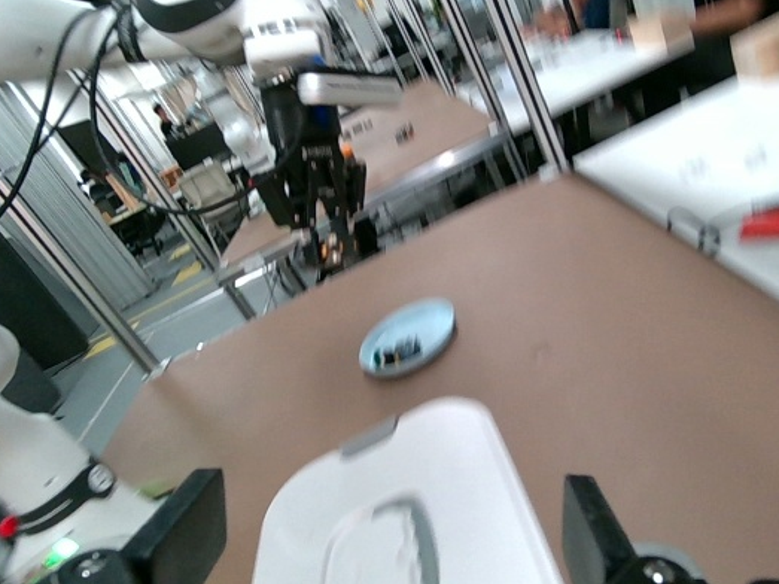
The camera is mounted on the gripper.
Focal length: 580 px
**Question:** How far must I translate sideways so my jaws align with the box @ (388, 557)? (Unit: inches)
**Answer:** 0.9 in left

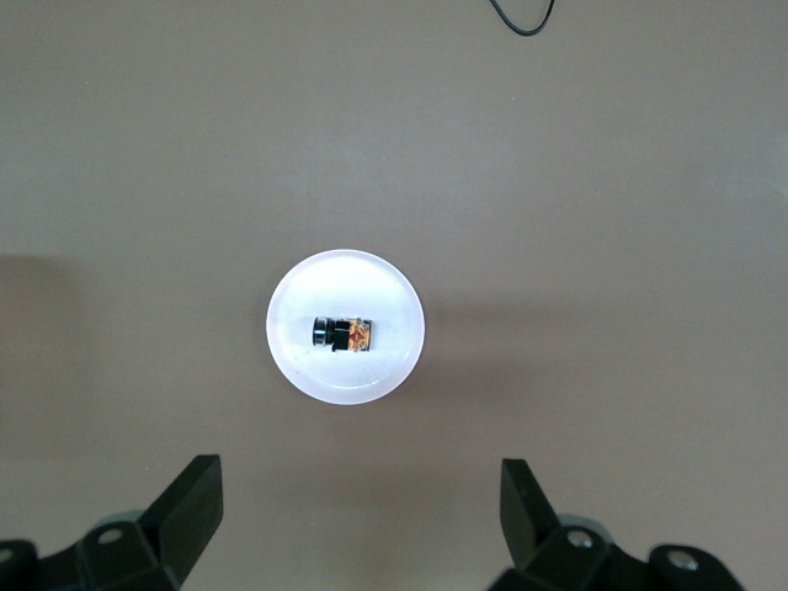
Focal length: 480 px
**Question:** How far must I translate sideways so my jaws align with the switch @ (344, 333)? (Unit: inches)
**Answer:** 1.8 in left

